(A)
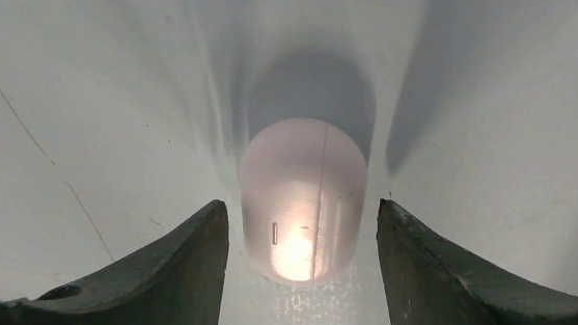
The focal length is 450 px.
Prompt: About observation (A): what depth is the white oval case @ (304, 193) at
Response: 0.112 meters

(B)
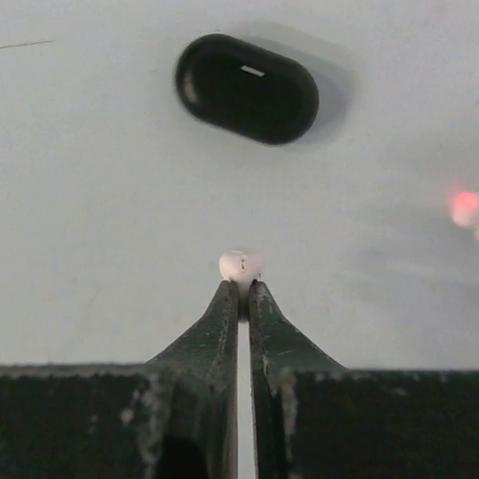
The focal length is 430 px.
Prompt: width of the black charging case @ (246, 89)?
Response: 0.038 meters

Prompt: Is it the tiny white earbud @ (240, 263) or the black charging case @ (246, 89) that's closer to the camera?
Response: the tiny white earbud

